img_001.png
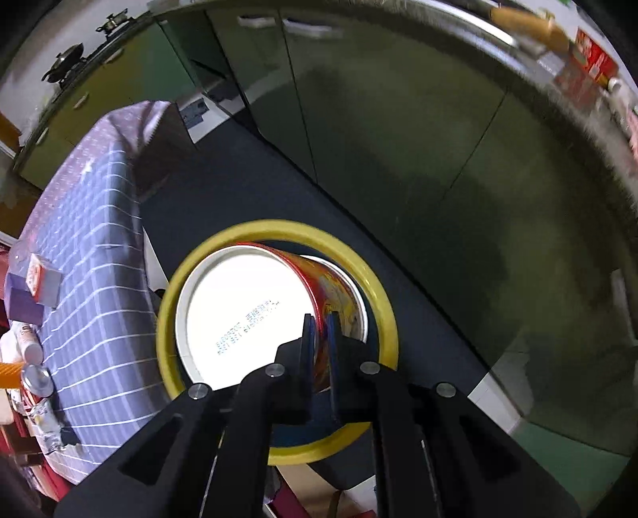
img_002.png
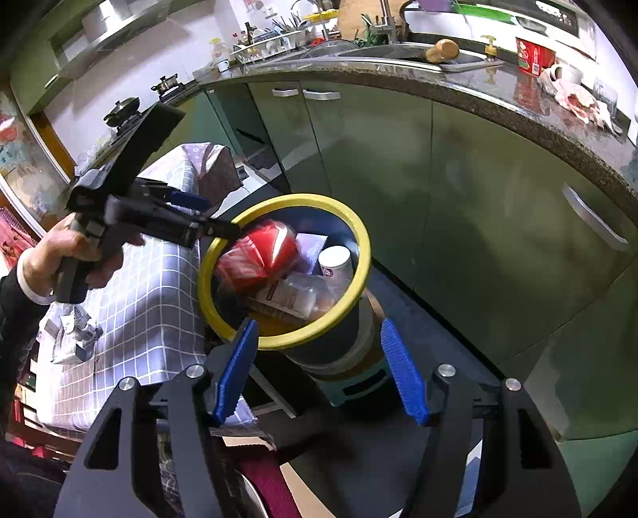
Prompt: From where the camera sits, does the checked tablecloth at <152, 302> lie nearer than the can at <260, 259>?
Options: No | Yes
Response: Yes

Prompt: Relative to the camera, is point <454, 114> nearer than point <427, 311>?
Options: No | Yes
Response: Yes

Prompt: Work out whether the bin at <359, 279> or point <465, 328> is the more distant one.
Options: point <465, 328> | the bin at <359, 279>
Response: point <465, 328>

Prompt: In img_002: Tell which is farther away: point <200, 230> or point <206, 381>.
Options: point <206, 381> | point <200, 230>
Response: point <200, 230>

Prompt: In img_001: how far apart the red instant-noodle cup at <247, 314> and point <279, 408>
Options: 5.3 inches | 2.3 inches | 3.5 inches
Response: 3.5 inches

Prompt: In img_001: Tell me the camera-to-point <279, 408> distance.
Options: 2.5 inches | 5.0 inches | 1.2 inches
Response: 2.5 inches

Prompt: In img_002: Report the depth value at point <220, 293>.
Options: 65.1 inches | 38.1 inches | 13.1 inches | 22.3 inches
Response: 13.1 inches

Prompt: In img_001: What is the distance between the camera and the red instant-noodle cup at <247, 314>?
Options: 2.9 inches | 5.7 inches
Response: 5.7 inches

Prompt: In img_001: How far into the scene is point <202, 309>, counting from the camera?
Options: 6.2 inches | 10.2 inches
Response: 6.2 inches

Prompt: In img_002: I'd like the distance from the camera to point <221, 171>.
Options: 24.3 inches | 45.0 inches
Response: 24.3 inches

